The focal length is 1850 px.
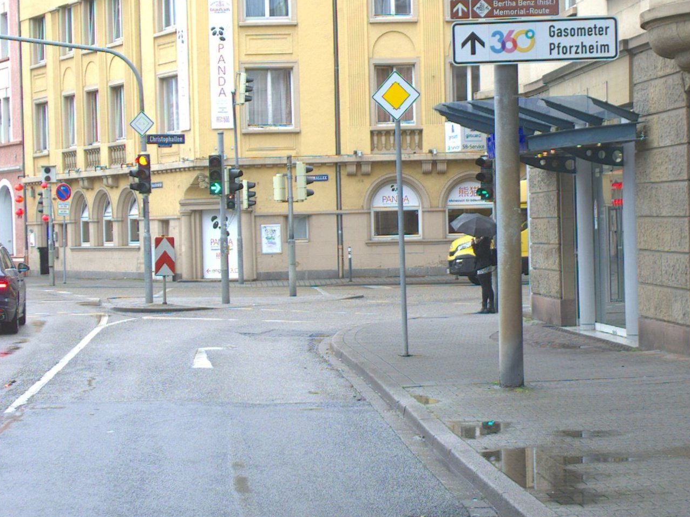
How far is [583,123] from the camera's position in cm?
2254

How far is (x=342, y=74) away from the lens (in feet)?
188

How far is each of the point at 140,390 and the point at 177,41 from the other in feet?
140

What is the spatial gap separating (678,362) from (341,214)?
37.9 meters

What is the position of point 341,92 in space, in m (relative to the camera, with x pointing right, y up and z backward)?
(-0.12, 5.10, -57.21)

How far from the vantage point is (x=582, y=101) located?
1014 inches

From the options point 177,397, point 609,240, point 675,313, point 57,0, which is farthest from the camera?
point 57,0

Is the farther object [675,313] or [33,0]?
[33,0]

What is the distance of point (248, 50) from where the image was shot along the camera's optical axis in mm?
56980

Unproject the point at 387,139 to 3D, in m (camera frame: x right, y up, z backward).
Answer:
(1.32, 3.66, -57.18)

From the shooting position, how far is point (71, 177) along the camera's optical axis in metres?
58.7

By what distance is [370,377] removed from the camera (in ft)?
64.7

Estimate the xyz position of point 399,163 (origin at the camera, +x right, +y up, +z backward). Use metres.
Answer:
(1.67, 2.94, -57.40)

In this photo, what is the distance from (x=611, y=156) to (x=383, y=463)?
1346 cm

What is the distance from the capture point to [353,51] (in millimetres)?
57282

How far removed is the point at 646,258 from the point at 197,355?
566cm

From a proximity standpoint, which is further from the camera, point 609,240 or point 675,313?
point 609,240

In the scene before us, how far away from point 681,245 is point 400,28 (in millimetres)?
37141

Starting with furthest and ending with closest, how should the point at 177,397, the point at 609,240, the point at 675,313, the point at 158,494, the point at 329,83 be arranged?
the point at 329,83 > the point at 609,240 > the point at 675,313 > the point at 177,397 > the point at 158,494

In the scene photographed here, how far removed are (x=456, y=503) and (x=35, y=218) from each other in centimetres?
6267

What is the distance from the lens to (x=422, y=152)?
57194 mm

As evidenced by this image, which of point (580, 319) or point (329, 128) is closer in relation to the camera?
point (580, 319)

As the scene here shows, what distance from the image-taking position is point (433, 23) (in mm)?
57175
